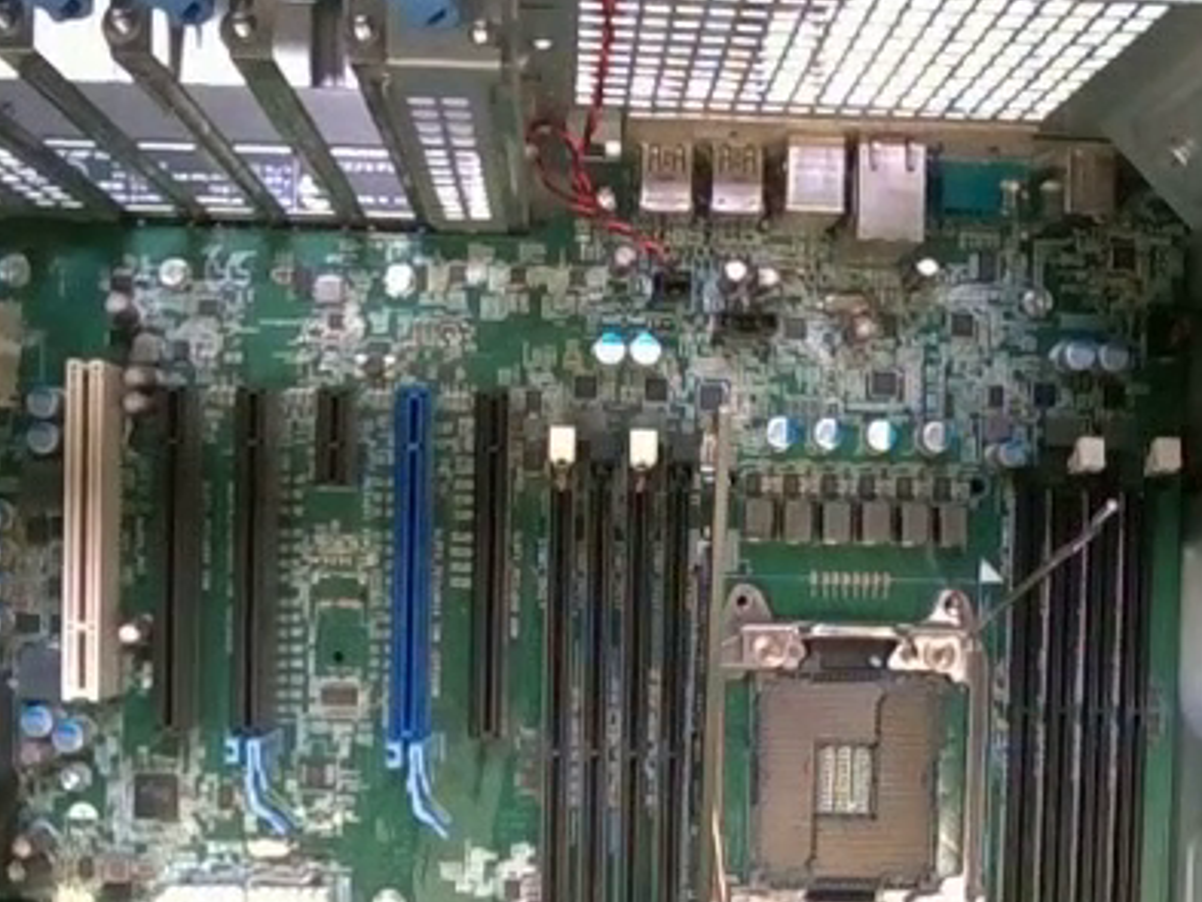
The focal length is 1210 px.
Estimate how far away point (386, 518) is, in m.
0.32
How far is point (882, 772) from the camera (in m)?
0.32
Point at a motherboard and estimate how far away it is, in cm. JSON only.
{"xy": [457, 597], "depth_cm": 32.0}
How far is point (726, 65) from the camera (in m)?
0.25
